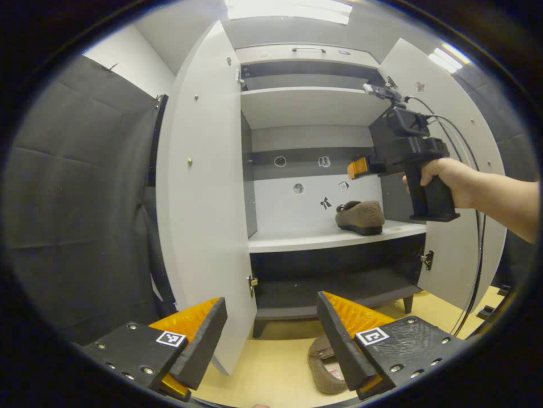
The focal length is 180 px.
camera depth of the spot at pixel (299, 81): 571 millimetres.
camera-to-spot at pixel (410, 256) distance: 413 millimetres.
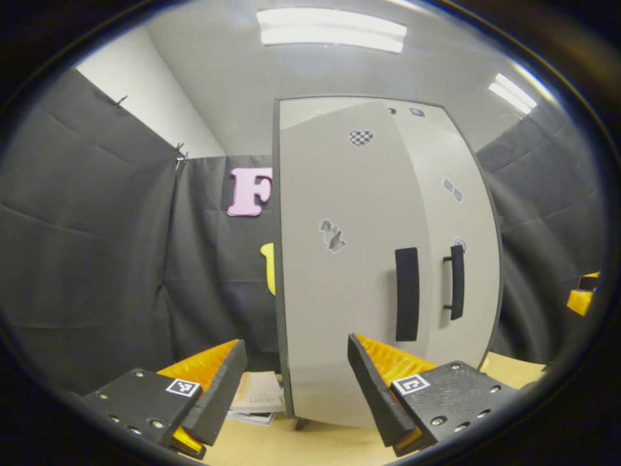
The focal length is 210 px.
camera depth of the spot at pixel (287, 199): 431 millimetres.
camera-to-spot at pixel (178, 283) distance: 938 millimetres.
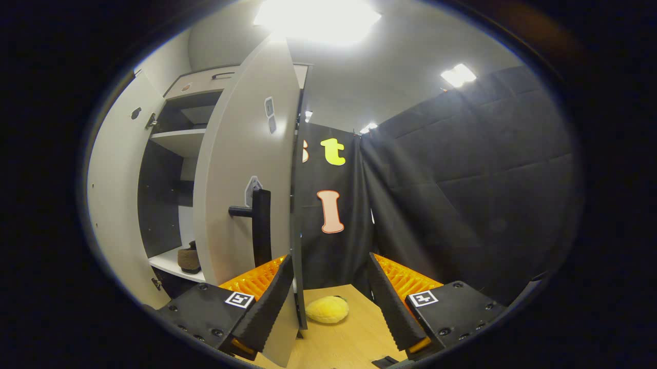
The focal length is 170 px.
camera depth of the spot at pixel (439, 109): 656 millimetres.
camera-to-spot at pixel (306, 284) distance: 817 millimetres.
